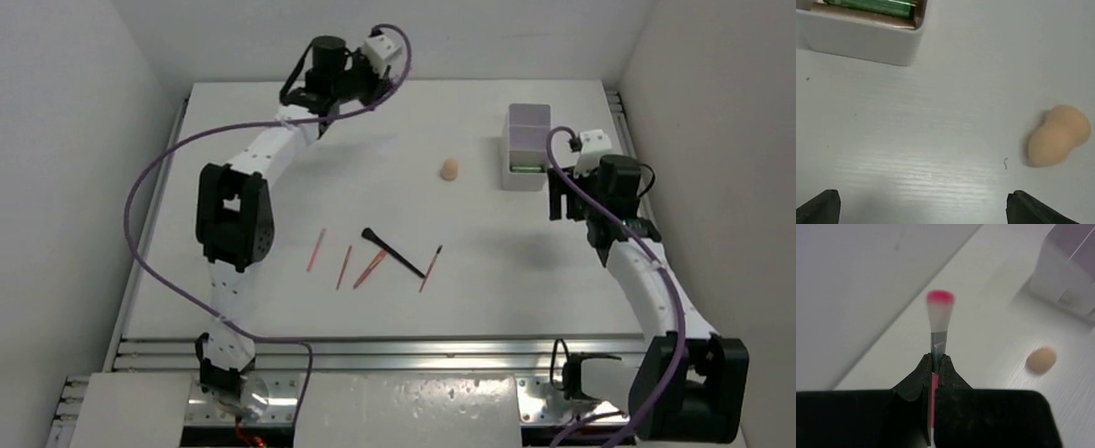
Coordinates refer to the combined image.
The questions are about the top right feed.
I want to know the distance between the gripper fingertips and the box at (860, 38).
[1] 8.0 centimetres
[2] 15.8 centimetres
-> 2
